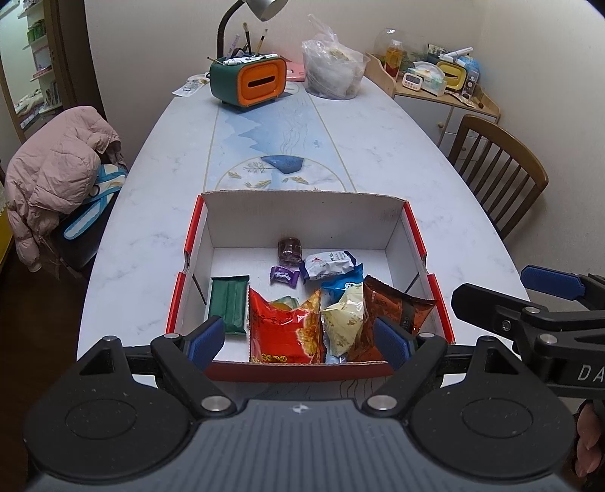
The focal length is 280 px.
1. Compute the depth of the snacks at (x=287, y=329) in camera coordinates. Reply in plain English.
About 10.8 in.
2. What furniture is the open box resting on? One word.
Table
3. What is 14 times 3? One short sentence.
14 times 3 is 42.
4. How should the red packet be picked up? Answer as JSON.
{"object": "red packet", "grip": "gentle pinch near the top edge", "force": "light", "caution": "avoid crushing the contents"}
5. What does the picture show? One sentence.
A robot's gripper faces an open box of packaged snacks on a white marble-patterned table, with a lamp, a plastic bag and chairs around it.
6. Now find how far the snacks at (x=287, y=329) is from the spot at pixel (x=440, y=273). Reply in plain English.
It's about 11.4 in.
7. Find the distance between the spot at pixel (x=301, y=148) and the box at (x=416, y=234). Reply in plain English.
It's about 15.1 in.
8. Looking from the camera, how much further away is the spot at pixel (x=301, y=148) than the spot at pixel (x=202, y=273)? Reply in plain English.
10.7 in behind.
